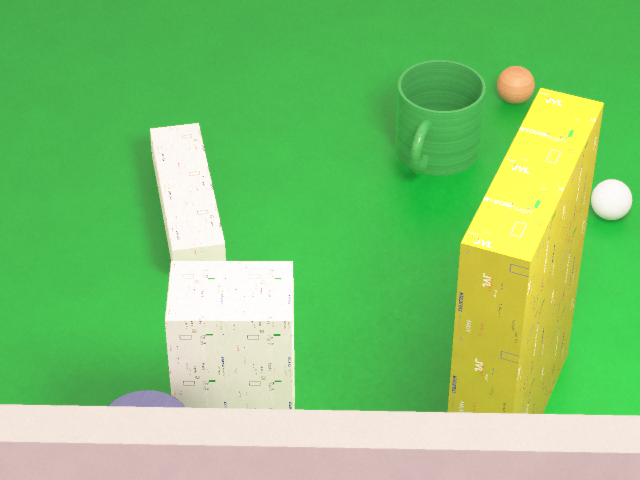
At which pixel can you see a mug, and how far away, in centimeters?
(439, 131), 165.7 centimeters

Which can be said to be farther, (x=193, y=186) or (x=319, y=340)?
(x=193, y=186)

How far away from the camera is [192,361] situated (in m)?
1.343

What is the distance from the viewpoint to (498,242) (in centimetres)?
119.5

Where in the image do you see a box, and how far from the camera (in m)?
(525,262), 1.183 m

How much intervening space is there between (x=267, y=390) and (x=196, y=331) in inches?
3.44

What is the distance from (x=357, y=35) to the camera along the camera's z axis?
1876 mm

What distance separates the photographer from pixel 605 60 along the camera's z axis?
1.841 meters

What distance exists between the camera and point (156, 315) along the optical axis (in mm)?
1547

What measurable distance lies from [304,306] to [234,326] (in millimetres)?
246

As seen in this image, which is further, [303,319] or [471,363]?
[303,319]

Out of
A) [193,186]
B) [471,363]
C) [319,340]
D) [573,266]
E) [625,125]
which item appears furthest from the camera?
[625,125]

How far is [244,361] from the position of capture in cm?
134.2

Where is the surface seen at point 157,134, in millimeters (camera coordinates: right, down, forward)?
(-164, -106, 1686)

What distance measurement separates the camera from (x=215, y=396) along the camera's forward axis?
1370 mm

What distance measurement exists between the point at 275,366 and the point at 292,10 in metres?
0.673

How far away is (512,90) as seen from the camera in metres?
1.757

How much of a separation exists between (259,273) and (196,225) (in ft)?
0.811

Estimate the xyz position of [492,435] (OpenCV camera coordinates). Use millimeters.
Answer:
(70, 79, 676)
